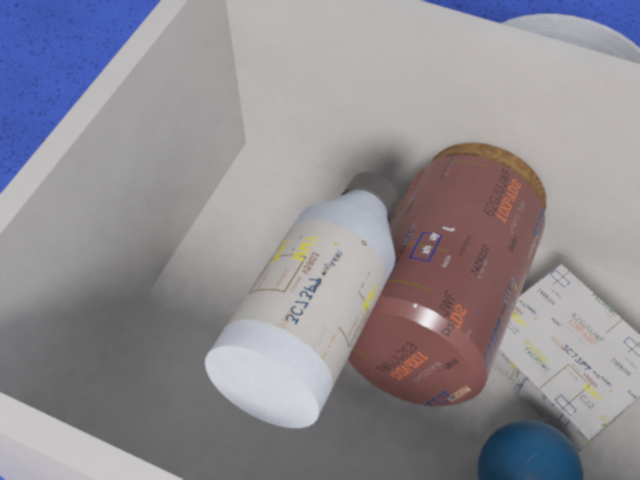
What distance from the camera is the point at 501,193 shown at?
0.450 metres

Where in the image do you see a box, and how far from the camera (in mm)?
[570, 357], 467 mm

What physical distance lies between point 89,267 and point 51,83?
0.851ft

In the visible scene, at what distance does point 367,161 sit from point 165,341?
0.612 ft

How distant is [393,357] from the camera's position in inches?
16.64

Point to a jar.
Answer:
[453, 275]

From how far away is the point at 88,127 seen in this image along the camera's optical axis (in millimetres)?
389

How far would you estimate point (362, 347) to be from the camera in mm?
429

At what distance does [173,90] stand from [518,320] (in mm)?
252

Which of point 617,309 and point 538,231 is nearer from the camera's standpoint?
point 538,231

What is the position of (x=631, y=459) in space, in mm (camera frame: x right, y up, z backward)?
(185, -131, -462)

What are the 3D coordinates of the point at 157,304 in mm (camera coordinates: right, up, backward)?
(-109, -43, -522)

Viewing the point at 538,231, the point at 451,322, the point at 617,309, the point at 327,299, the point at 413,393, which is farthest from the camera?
the point at 617,309

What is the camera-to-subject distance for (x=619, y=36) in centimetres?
60.0

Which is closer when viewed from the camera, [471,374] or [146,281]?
[471,374]

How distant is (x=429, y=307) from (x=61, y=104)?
379 mm

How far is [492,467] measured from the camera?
16.41 inches

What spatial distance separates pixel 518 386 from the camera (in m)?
0.479

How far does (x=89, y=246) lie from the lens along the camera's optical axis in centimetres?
43.1
